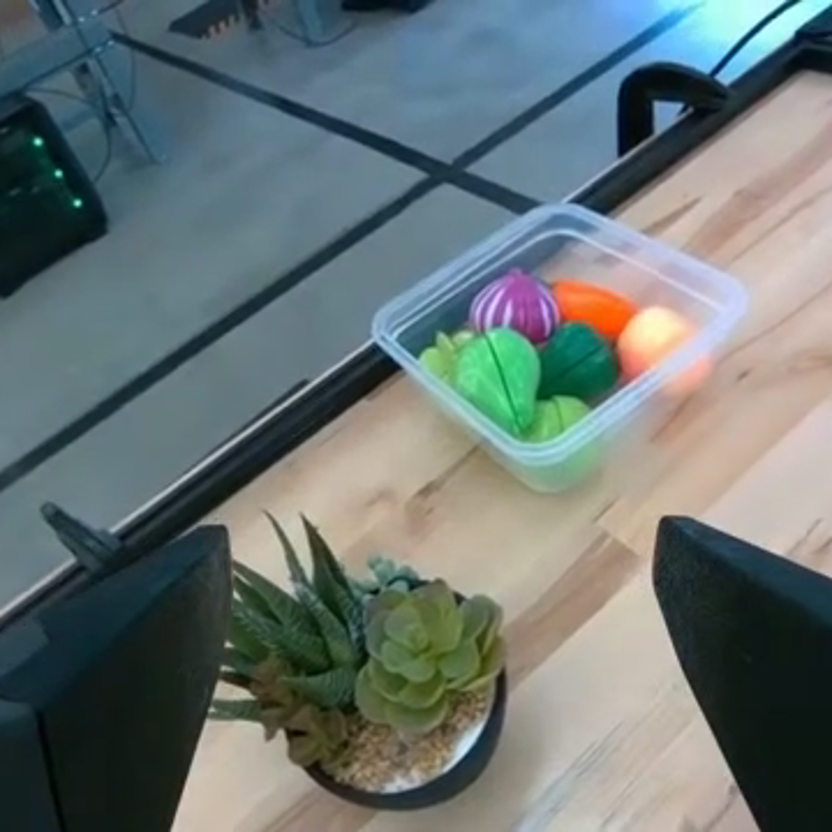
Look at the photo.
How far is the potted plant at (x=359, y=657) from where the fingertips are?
227 millimetres.
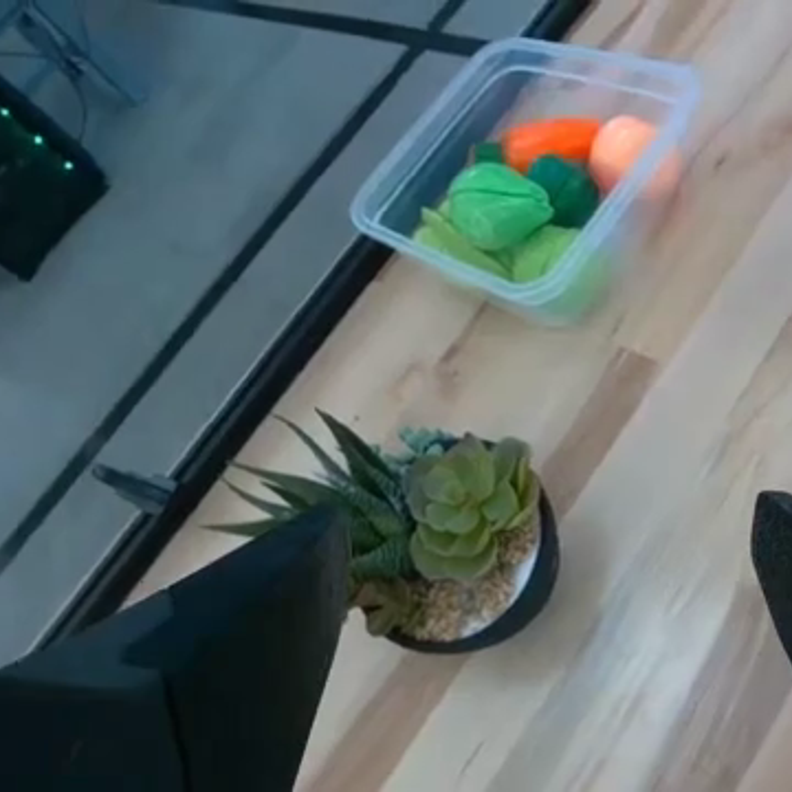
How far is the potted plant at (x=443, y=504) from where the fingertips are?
210 millimetres.
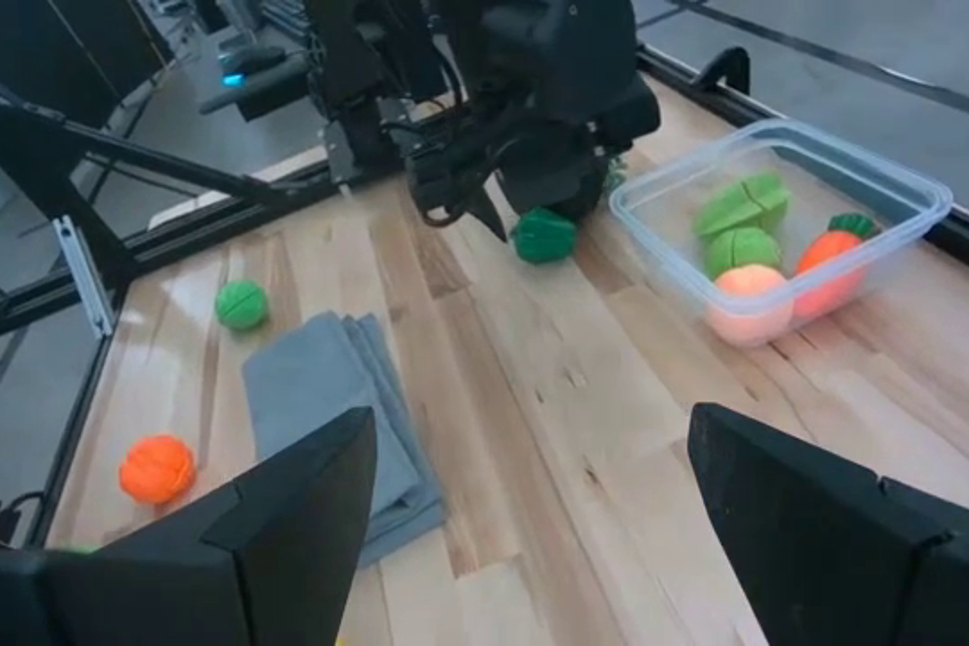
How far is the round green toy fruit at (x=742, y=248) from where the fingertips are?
368 millimetres.
